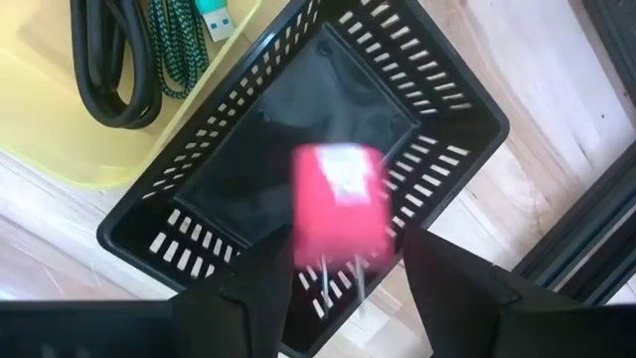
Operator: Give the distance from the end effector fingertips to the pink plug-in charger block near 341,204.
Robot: approx 0.6 inches
